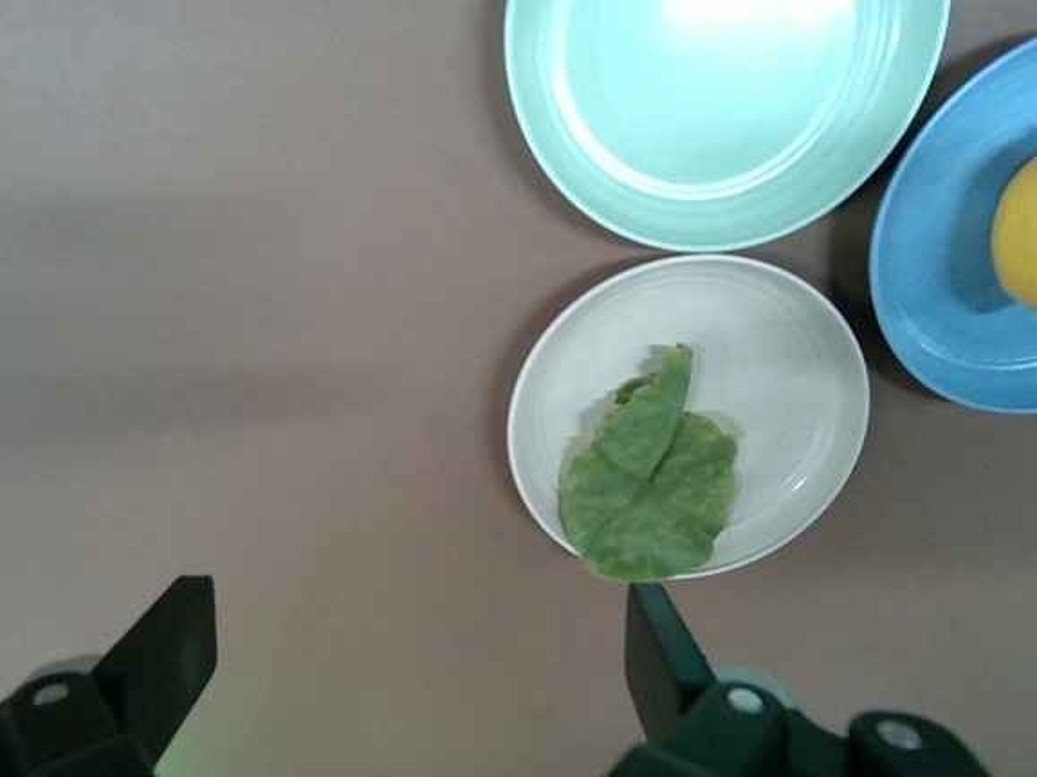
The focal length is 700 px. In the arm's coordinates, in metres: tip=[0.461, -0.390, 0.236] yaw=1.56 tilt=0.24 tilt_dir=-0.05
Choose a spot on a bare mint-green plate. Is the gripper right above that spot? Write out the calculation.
Bare mint-green plate: pixel (718, 69)
Spot straight below the gripper: (449, 326)
Offset right in the picture ~ 0.134 m
Offset up in the picture ~ 0.131 m
Picture right, in the arm's axes = (cos(yaw), sin(yaw)) = (cos(1.56), sin(1.56)) = (0.011, 1.000)
Picture up, in the arm's axes = (-sin(yaw), cos(yaw)) = (-1.000, 0.011)
Move = offset right * picture right + offset up * picture up = 0.134 * (0.011, 1.000) + 0.131 * (-1.000, 0.011) = (-0.130, 0.135) m
New position = tip + move = (0.461, -0.390) + (-0.130, 0.135) = (0.331, -0.255) m
Length of the move = sqrt((-0.130)**2 + 0.135**2) = 0.187 m
Lined up (within 0.02 m)? 0.187 >= 0.02, so no
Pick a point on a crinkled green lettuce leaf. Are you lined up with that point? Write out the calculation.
Crinkled green lettuce leaf: pixel (650, 489)
Spot straight below the gripper: (449, 326)
Offset right in the picture ~ 0.116 m
Offset up in the picture ~ -0.099 m
Picture right, in the arm's axes = (cos(yaw), sin(yaw)) = (cos(1.56), sin(1.56)) = (0.011, 1.000)
Picture up, in the arm's axes = (-sin(yaw), cos(yaw)) = (-1.000, 0.011)
Move = offset right * picture right + offset up * picture up = 0.116 * (0.011, 1.000) + (-0.099) * (-1.000, 0.011) = (0.100, 0.115) m
New position = tip + move = (0.461, -0.390) + (0.100, 0.115) = (0.561, -0.275) m
Length of the move = sqrt(0.100**2 + 0.115**2) = 0.152 m
Lined up (within 0.02 m)? 0.152 >= 0.02, so no
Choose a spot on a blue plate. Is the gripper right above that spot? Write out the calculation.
Blue plate: pixel (954, 327)
Spot straight below the gripper: (449, 326)
Offset right in the picture ~ 0.275 m
Offset up in the picture ~ 0.000 m
Picture right, in the arm's axes = (cos(yaw), sin(yaw)) = (cos(1.56), sin(1.56)) = (0.011, 1.000)
Picture up, in the arm's axes = (-sin(yaw), cos(yaw)) = (-1.000, 0.011)
Move = offset right * picture right + offset up * picture up = 0.275 * (0.011, 1.000) + 0.000 * (-1.000, 0.011) = (0.003, 0.275) m
New position = tip + move = (0.461, -0.390) + (0.003, 0.275) = (0.464, -0.115) m
Length of the move = sqrt(0.003**2 + 0.275**2) = 0.275 m
Lined up (within 0.02 m)? 0.275 >= 0.02, so no
